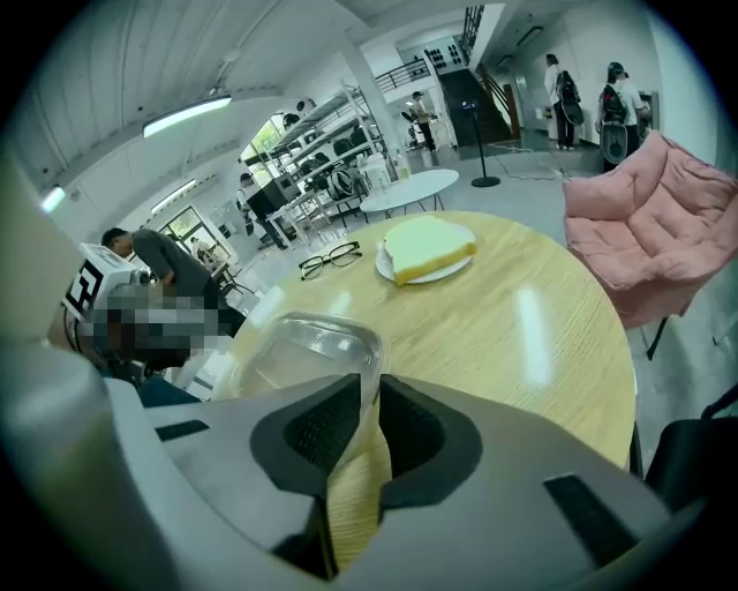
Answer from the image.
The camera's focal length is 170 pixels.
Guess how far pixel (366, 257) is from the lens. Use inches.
Approximately 12.7 inches
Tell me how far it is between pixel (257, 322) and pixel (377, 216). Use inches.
Approximately 96.1 inches
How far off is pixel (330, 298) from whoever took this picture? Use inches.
Approximately 11.0 inches
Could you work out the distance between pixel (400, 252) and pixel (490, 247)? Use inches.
Approximately 5.1 inches
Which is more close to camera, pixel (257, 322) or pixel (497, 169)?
Pixel (257, 322)
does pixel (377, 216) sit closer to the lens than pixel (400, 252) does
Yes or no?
No
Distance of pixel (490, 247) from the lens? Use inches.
Approximately 8.4 inches
